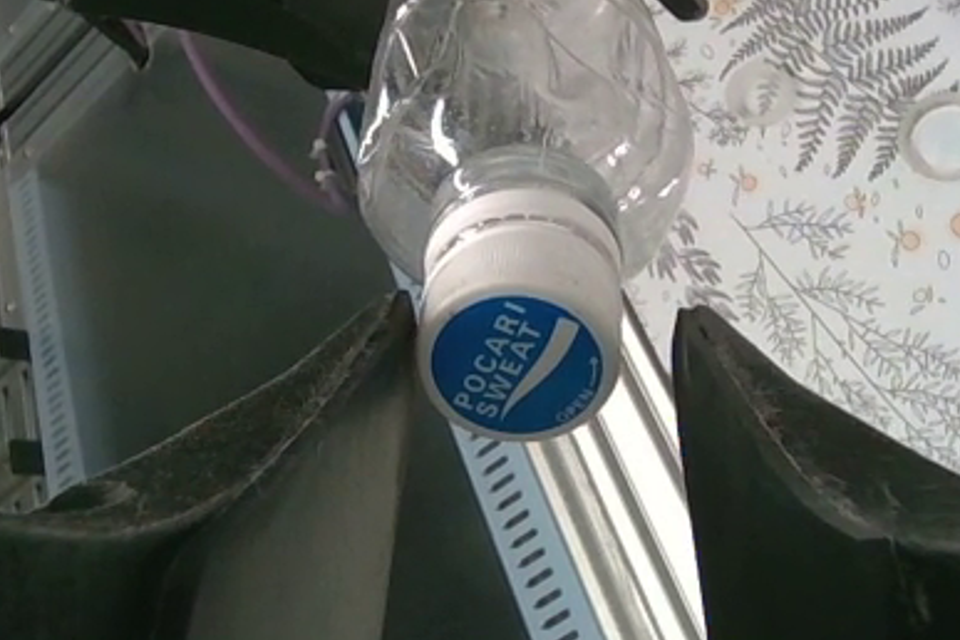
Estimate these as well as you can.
A scan reads the image's pixels row by row starting from the top. Which does it reach first, the white cap at (517, 346) or the bottle at (529, 122)? the bottle
Scanned at equal distance, which of the bottle at (529, 122) or the white cap at (517, 346) would fill more pixels of a time-of-flight sensor's image? the bottle
